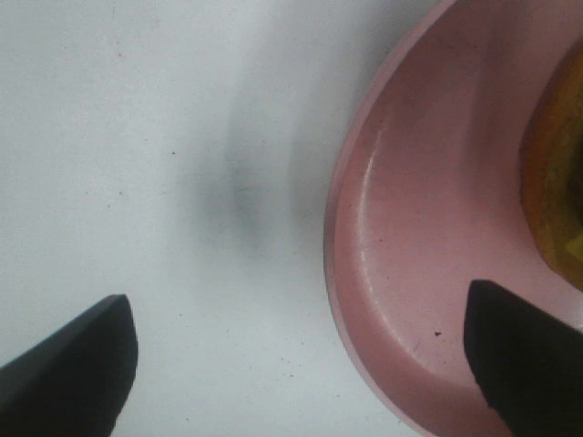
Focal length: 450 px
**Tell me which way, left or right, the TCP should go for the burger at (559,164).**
right

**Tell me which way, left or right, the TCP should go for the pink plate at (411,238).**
right

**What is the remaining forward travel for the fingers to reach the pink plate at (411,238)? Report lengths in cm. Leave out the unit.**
5.9

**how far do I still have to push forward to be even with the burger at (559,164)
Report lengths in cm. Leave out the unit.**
4.6

